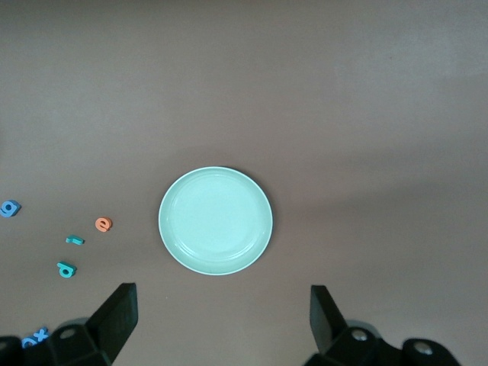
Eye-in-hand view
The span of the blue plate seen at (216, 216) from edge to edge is 0.198 m.
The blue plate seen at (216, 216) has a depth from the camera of 0.533 m.
